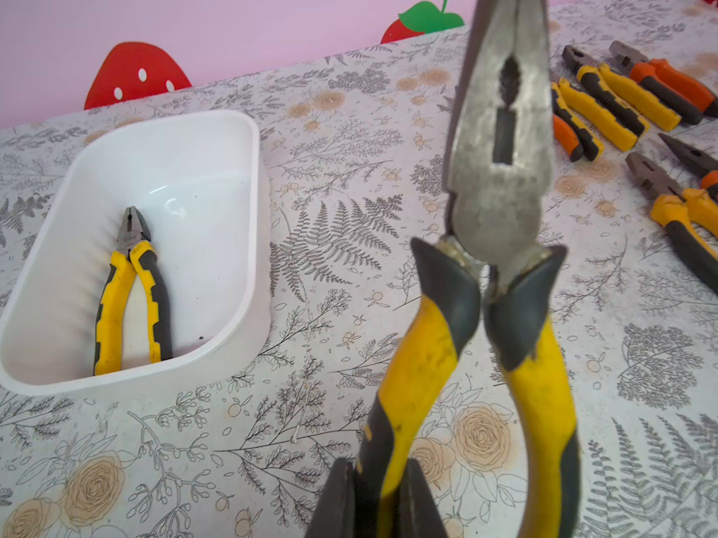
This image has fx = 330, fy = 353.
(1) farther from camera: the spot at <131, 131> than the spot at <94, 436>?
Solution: yes
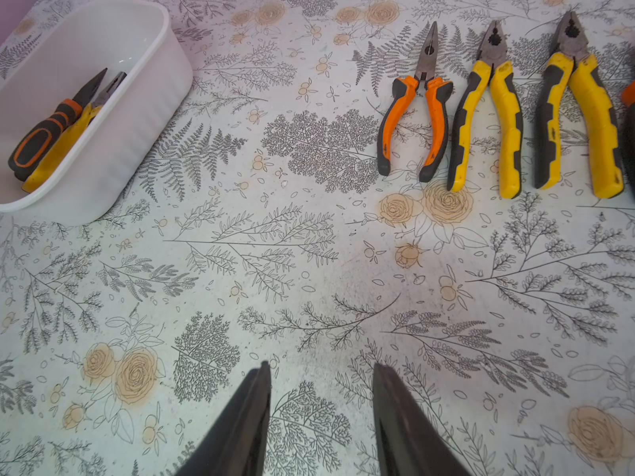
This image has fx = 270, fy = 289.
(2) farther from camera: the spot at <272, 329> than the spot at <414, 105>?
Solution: no
